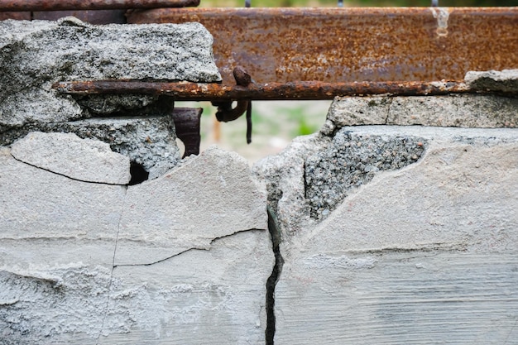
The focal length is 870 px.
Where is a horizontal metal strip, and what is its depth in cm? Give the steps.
Location: (261, 90)
Endpoints: (53, 87), (473, 90)
Size in pixels = sqrt((473 - 53)**2 + (90 - 87)**2) = 420 px
Real size ~ 41.0 cm
Depth = focal length * real size / size in pixels = 870 * 41.0 / 420 = 84.9 cm
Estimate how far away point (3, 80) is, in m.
0.837
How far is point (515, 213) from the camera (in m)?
0.835
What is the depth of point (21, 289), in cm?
83.3
